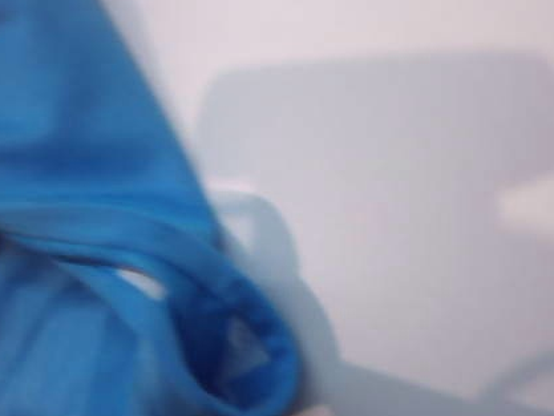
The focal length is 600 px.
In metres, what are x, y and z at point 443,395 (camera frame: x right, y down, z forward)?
(0.037, 0.042, 0.135)

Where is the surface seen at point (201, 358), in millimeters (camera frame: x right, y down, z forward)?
(-21, 41, 162)

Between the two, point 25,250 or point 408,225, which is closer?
point 408,225

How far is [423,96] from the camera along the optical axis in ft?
0.45

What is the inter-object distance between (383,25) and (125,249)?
0.283 feet

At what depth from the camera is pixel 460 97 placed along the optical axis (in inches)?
5.26

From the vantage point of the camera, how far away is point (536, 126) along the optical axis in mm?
126

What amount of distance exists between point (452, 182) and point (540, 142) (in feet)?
0.06

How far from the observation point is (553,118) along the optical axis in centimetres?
12.4

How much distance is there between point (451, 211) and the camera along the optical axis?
0.439 feet

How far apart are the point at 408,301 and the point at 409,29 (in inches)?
2.43

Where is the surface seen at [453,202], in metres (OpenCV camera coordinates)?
(0.039, -0.001, 0.133)

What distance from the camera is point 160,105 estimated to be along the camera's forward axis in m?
0.17

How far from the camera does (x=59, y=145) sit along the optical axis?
0.545 ft

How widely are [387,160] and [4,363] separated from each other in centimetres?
15.0

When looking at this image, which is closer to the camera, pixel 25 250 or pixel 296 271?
pixel 296 271

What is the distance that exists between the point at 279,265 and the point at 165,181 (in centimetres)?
4.2

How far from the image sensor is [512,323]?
0.421ft

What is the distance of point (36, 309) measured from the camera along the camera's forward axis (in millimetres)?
199

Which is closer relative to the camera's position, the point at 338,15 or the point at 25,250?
the point at 338,15

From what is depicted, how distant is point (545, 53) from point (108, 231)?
0.11 m
